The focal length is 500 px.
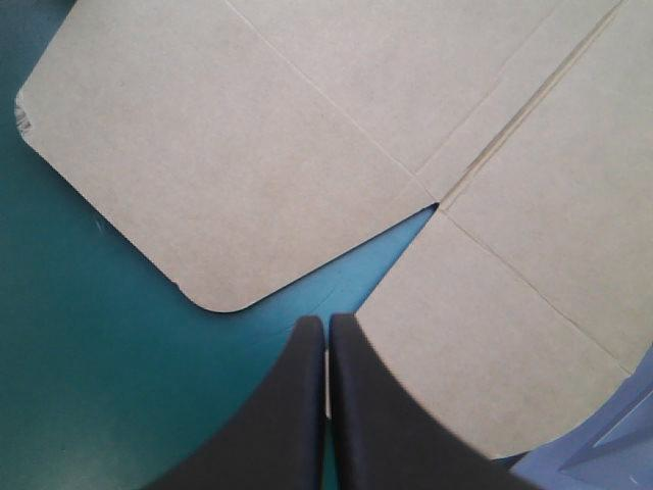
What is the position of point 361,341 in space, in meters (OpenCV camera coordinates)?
(0.008, 0.024, 0.101)

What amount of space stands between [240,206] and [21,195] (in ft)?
0.279

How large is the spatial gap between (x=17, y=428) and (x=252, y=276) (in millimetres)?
98

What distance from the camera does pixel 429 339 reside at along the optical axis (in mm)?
199

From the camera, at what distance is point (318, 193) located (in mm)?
208

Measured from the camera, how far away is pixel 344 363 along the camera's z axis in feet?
0.302

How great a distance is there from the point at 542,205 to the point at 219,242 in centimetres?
13.5

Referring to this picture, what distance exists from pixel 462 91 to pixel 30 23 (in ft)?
0.614

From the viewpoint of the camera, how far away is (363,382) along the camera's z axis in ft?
0.280

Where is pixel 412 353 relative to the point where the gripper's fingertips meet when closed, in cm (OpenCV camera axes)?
(3.3, 2.1, 7.7)

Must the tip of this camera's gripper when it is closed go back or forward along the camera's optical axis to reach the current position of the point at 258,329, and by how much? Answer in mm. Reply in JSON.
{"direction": "forward", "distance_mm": 77}

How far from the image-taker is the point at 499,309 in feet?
0.668

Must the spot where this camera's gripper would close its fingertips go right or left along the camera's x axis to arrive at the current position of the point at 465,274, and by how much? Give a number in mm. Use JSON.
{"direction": "right", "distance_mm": 56}

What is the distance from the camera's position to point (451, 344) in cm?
19.9

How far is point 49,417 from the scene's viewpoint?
184 millimetres

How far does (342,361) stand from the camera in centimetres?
9.3

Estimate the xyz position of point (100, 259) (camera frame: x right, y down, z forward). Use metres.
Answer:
(-0.087, 0.016, 0.198)

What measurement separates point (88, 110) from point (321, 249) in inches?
4.38

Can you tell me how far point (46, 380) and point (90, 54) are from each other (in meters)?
0.131

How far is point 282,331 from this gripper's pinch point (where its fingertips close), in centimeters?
8.0

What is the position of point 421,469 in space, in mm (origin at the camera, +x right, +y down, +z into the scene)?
(12, 30, 61)

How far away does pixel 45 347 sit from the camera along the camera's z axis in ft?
0.622
